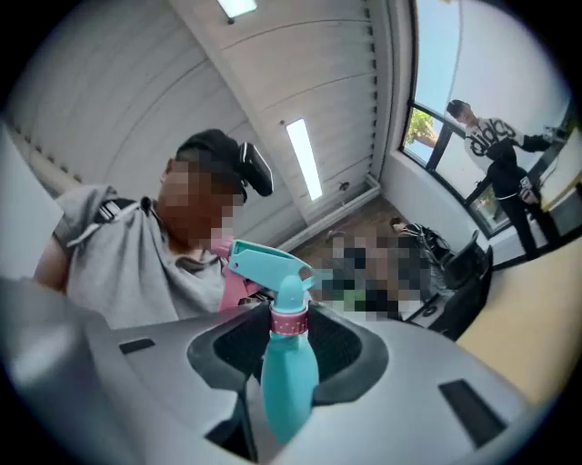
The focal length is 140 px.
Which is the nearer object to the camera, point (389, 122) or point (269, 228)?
point (389, 122)

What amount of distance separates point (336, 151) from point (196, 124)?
190.2 cm

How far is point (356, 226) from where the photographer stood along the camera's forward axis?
9.379 ft

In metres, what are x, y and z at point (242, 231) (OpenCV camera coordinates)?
(-0.942, -0.072, 2.591)

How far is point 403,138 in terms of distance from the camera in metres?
1.693

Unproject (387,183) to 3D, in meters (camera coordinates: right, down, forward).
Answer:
(2.086, -1.096, 2.483)

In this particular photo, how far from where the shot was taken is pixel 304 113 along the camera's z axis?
50.24 inches

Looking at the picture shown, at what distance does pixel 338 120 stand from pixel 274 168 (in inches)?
43.92

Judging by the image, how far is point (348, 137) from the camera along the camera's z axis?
5.764 ft

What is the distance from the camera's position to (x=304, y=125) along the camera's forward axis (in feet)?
3.604

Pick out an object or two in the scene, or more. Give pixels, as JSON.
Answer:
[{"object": "collar", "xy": [291, 321]}]

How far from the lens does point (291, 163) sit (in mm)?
1824

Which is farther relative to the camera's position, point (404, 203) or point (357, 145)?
point (404, 203)

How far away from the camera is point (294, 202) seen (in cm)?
250.2

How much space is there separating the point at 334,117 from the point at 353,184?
171.8 cm

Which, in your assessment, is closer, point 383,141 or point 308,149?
point 308,149

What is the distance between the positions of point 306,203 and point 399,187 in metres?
1.944

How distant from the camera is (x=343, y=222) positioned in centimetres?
298.1
